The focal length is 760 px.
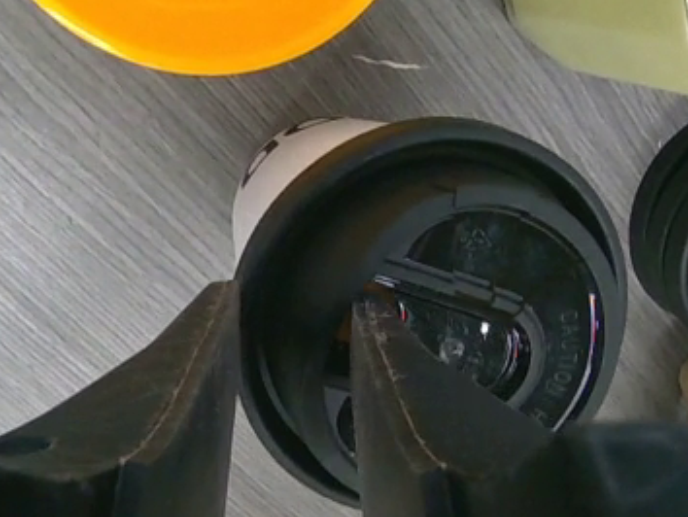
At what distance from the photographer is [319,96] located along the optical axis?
9.96 inches

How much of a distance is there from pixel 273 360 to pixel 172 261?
119 mm

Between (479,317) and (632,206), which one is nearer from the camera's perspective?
(479,317)

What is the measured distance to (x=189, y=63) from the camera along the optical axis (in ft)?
0.603

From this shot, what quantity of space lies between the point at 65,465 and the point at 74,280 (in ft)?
0.640

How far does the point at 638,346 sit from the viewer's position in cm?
32.1

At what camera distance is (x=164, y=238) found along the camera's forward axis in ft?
0.834

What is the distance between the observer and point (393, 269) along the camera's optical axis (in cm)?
14.1

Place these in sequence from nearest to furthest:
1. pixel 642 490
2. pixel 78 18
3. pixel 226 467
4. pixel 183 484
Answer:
pixel 642 490, pixel 183 484, pixel 226 467, pixel 78 18

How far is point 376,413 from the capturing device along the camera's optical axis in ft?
0.311

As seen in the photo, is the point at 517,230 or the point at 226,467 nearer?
the point at 226,467

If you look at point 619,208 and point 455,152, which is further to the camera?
point 619,208

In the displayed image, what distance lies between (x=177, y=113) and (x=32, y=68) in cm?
4.7

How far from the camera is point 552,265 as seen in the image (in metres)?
0.154

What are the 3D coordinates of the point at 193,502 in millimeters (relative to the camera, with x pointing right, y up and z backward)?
(-18, -29, -90)

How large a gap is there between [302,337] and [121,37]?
0.294 ft

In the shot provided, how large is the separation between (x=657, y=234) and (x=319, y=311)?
0.191 meters

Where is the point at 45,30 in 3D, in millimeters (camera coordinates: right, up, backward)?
(-91, 70, -224)

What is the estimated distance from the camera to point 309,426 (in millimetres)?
148

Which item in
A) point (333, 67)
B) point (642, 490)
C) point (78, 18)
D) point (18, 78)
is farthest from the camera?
point (333, 67)

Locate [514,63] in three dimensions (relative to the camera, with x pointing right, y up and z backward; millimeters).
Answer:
(60, 69, -268)

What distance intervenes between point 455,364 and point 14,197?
15.7 cm

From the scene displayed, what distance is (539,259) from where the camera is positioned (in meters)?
0.154
